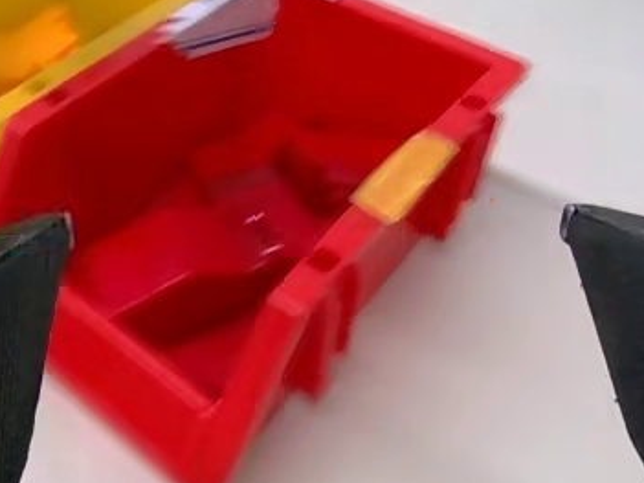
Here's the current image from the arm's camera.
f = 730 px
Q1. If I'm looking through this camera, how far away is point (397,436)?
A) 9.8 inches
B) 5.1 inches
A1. A)

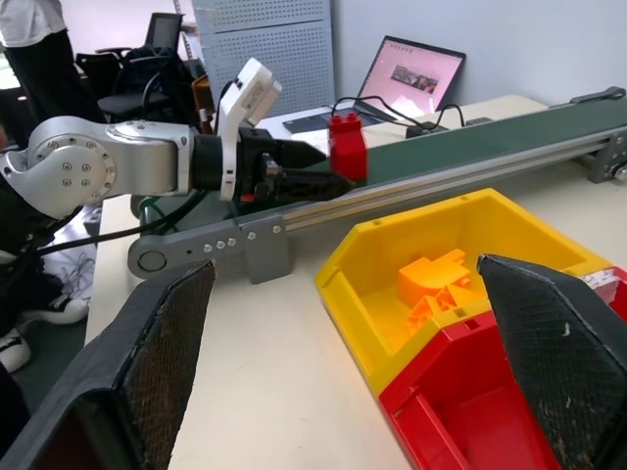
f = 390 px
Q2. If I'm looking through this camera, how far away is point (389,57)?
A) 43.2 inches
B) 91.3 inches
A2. A)

